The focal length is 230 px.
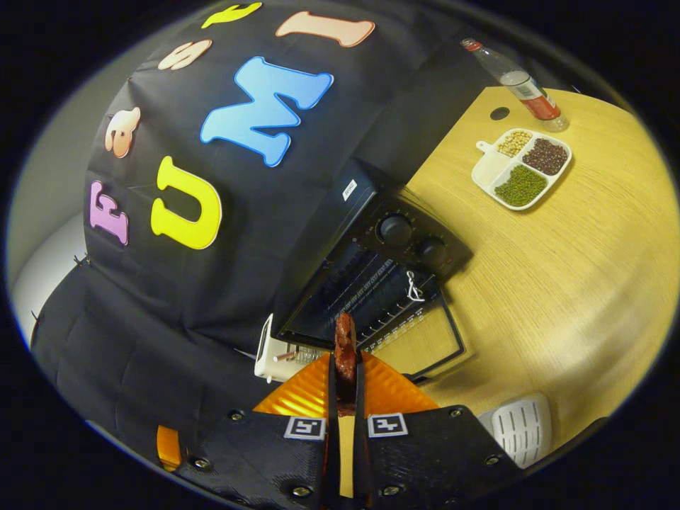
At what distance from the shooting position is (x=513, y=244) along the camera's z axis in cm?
22.9

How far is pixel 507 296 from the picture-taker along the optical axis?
0.211m

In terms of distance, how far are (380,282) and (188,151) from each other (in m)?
0.653

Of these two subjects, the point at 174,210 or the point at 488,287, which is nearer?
the point at 488,287

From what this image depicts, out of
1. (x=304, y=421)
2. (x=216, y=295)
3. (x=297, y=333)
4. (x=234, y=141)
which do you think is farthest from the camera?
(x=216, y=295)

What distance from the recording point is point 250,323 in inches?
35.49

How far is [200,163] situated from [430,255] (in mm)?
635

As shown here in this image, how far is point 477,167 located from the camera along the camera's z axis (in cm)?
31.7

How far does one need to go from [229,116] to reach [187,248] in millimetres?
526

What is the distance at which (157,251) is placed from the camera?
0.679 metres

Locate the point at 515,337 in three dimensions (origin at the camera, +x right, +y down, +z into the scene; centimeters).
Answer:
(18.9, 10.0, 17.6)

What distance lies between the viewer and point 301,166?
21.05 inches

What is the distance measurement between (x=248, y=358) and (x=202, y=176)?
94.0 centimetres

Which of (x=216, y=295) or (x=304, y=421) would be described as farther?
(x=216, y=295)

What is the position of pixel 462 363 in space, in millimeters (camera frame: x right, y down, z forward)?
(152, 152, 222)

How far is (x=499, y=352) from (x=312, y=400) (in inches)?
8.73

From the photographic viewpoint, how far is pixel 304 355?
53.0cm

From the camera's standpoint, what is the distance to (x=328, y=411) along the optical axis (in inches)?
2.82

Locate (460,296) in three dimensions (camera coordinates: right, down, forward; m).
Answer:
(0.168, 0.065, 0.281)

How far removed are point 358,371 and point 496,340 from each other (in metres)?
0.195

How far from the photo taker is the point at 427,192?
0.464m

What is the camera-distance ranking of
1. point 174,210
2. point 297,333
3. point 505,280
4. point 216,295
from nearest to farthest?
point 505,280 → point 297,333 → point 174,210 → point 216,295

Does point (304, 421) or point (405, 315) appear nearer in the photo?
point (304, 421)
